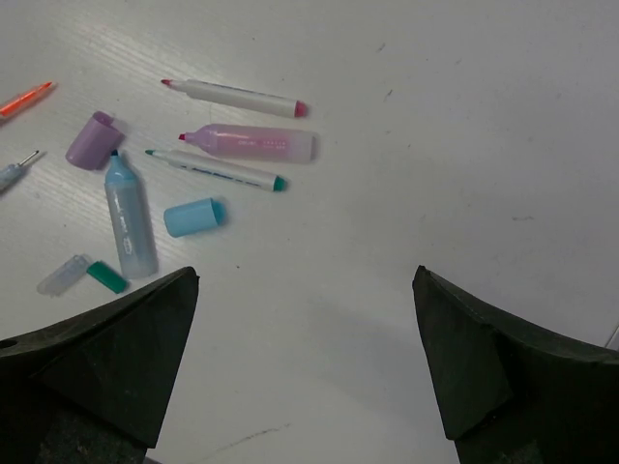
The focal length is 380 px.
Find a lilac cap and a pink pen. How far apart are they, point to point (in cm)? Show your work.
Lilac cap: pixel (89, 152), depth: about 28.8 cm
Pink pen: pixel (288, 145), depth: about 29.7 cm
Difference across the image: about 15.2 cm
Depth difference = 29.7 - 28.8 = 0.9 cm
Distance = sqrt(difference across the image^2 + depth difference^2) = sqrt(15.2^2 + 0.9^2) = 15.2 cm
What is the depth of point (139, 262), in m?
0.30
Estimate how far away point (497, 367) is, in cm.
8.0
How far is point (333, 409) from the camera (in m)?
0.33
